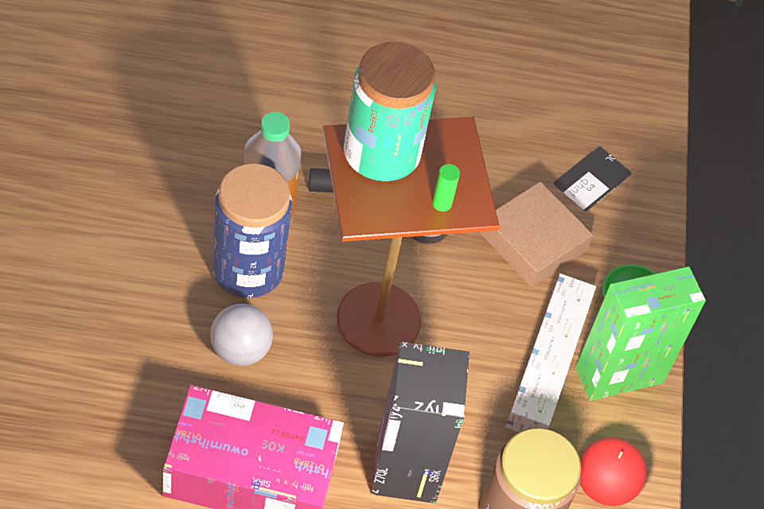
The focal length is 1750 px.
* **the jar seen at column 251, row 230 distance from lens:** 1.83 m
* **camera range to the ball seen at column 241, row 335:** 1.84 m
* **the box seen at column 639, row 332 z distance from camera:** 1.81 m
* **real distance the jar seen at column 251, row 230 to the ball seen at column 241, row 335:** 0.11 m
* **the box seen at column 639, row 332 → the plug seen at column 320, row 180 length:** 0.43 m
* **the spot at column 309, row 180 depth (from camera):** 2.03 m
* **point-to-point distance the spot at column 88, row 458–the spot at column 231, row 501:** 0.16 m
